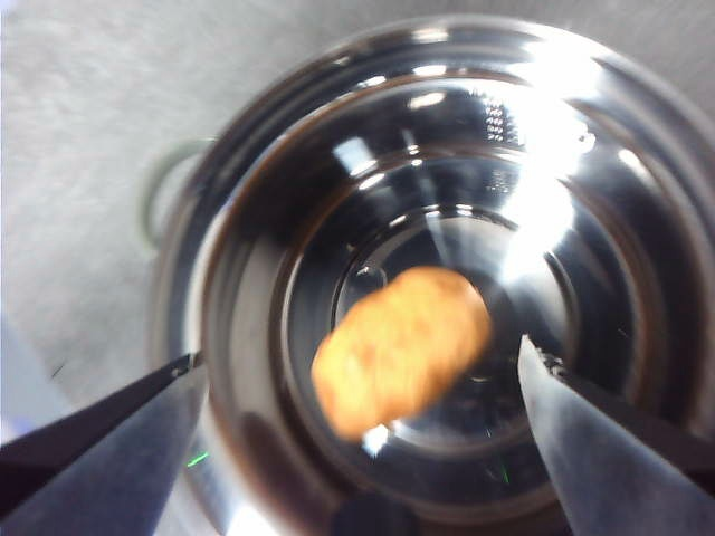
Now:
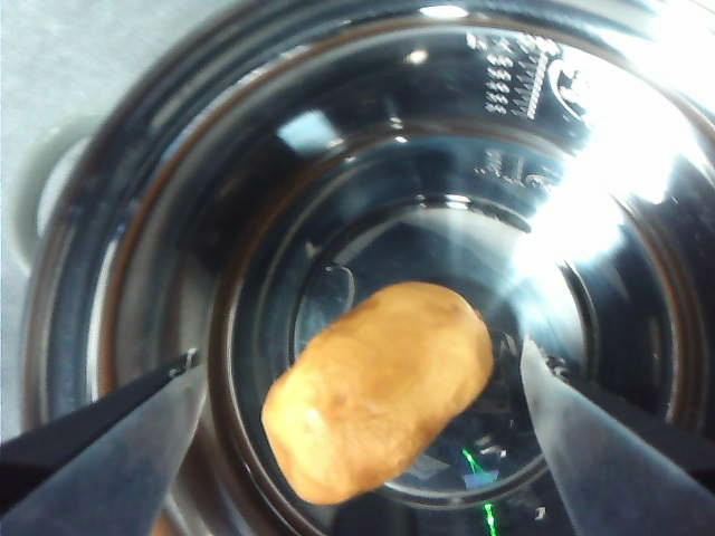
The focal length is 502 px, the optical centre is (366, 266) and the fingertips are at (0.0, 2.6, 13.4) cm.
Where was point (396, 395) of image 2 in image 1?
[412, 347]
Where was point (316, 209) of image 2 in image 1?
[355, 214]
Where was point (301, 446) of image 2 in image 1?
[341, 385]
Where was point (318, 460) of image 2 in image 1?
[354, 394]
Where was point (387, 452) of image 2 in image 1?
[405, 389]
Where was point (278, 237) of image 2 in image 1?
[325, 236]
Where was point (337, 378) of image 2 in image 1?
[369, 334]
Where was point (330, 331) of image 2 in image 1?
[361, 301]
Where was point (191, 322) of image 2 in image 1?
[256, 298]
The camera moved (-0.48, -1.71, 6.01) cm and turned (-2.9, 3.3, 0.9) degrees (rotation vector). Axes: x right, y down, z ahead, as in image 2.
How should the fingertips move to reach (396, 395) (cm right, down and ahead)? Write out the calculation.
Same point in image 1: (412, 347)
Lens distortion: small
With the camera's turn undone = (412, 347) rotated by (2.9, -3.3, -0.9) degrees = (384, 320)
Shift in y = 320 - 395 = -75 px
Pixels from centre = 320 - 266 = 54 px
Depth = (focal length * move down - pixels from centre * move ahead) / shift = (502 * (-1.71) - 54 * 6.01) / (-75) = (-858.42 - 324.54) / (-75) = -1182.96 / (-75) = 15.8 cm
Right of the camera = (x - centre x) * depth / focal length = (396 - 366) * 15.8 / 502 = 0.9 cm
Down from the camera = (y - centre y) * depth / focal length = (395 - 266) * 15.8 / 502 = 4.1 cm
Offset = (right, down, depth) - fingertips = (0.9, 4.1, 15.8) - (0.0, 2.6, 13.4) = (0.9, 1.5, 2.4) cm
Between the fingers? no
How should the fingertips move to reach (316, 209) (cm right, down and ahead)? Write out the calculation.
Same point in image 1: (355, 214)
Lens distortion: small, but the point shifts too little to triangulate reliably
Depth: about 22.9 cm
Right of the camera = (x - centre x) * depth / focal length = (316 - 366) * 22.9 / 502 = -2.3 cm
Down from the camera = (y - centre y) * depth / focal length = (209 - 266) * 22.9 / 502 = -2.6 cm
Offset = (right, down, depth) - fingertips = (-2.3, -2.6, 22.9) - (0.0, 2.6, 13.4) = (-2.3, -5.2, 9.5) cm
Between the fingers? no
